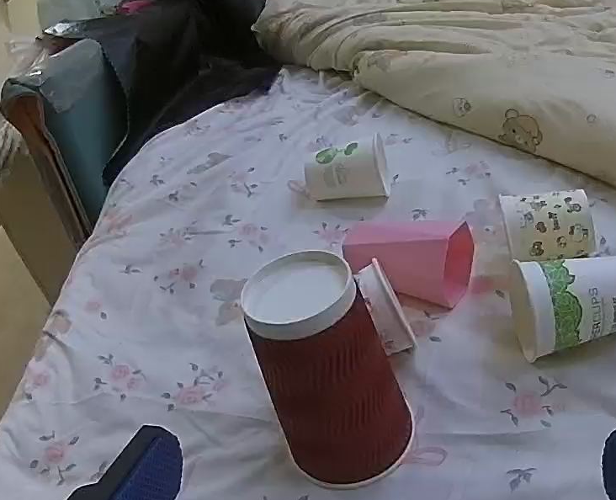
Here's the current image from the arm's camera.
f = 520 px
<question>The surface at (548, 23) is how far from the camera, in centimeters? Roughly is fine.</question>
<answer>72</answer>
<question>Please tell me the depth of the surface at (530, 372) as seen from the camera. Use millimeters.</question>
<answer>317</answer>
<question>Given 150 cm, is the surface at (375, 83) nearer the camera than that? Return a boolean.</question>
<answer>True</answer>
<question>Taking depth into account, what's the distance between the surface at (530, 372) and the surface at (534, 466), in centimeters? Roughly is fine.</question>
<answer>7</answer>
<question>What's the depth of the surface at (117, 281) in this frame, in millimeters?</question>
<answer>503</answer>
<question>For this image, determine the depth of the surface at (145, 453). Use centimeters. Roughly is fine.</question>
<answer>10</answer>
